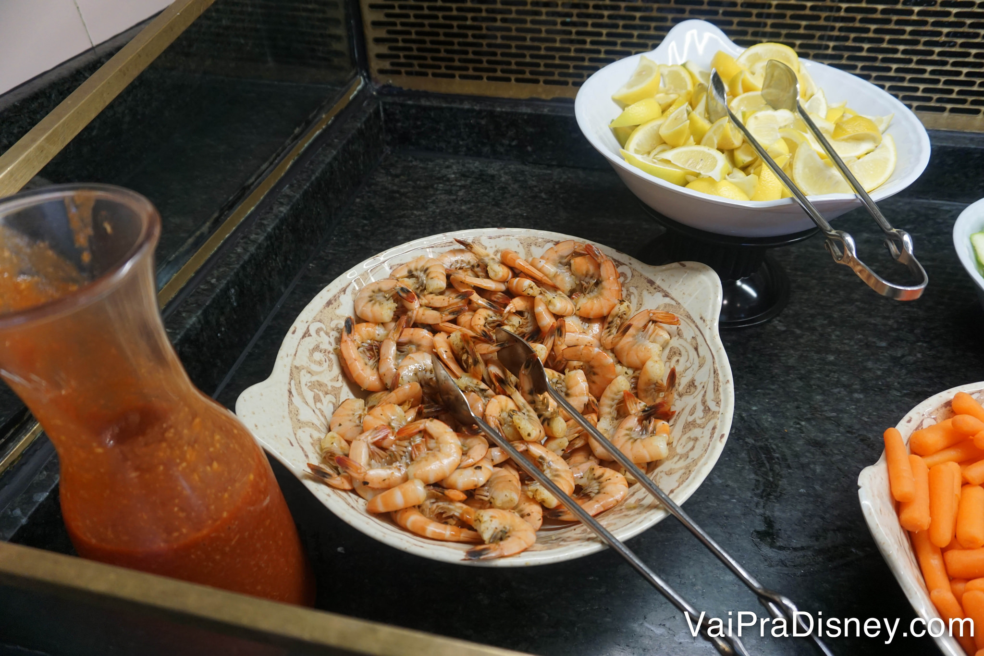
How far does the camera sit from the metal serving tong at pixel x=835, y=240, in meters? Estimated at 0.663 meters.
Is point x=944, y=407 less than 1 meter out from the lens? Yes.
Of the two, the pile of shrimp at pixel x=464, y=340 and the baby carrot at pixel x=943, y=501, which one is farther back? The pile of shrimp is further.
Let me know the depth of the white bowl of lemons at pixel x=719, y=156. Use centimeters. Approximately 74.0 centimeters.
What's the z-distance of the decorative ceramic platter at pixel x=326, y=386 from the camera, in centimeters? I'd estimate 66.2 centimeters.
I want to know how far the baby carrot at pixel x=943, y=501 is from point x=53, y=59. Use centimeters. I get 88.4 centimeters.
